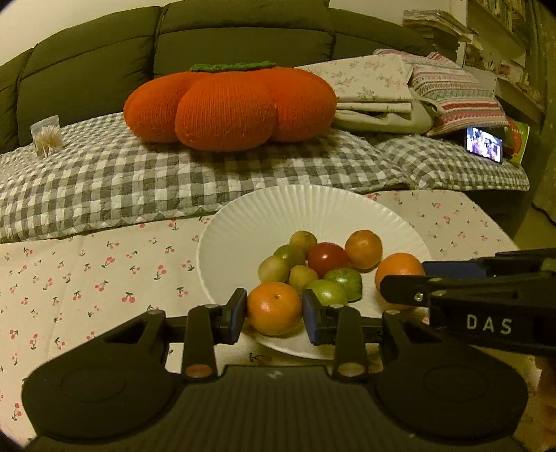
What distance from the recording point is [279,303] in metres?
0.137

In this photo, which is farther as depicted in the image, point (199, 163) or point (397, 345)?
point (199, 163)

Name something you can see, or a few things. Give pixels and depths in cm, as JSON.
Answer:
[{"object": "pumpkin-shaped orange cushion", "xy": [229, 108], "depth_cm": 27.8}, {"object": "orange fruit", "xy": [363, 249], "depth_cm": 22.4}, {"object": "white ribbed plate", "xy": [243, 223], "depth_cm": 25.9}, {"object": "dark green sofa", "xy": [87, 70], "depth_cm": 53.8}, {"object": "counter", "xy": [87, 278], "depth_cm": 22.3}, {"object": "lit phone screen", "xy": [484, 144], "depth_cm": 48.0}]

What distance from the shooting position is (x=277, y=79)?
1.040 feet

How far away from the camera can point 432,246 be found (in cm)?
28.6

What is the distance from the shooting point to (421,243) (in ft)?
0.744

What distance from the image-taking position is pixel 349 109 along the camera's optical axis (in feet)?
1.635

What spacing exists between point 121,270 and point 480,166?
700 mm

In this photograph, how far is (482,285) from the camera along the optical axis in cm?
7.9

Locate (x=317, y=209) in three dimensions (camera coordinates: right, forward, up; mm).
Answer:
(48, 290, 27)

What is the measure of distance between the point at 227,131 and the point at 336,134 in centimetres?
25.0

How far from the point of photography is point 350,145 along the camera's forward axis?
16.20 inches

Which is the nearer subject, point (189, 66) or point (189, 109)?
point (189, 109)

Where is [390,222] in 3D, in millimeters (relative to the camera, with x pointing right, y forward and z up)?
(126, 262, 12)

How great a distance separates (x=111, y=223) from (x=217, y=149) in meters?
0.163

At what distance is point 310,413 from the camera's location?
0.046m

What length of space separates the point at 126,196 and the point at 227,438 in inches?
12.38

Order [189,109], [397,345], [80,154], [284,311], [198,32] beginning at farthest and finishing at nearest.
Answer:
[198,32]
[80,154]
[189,109]
[284,311]
[397,345]
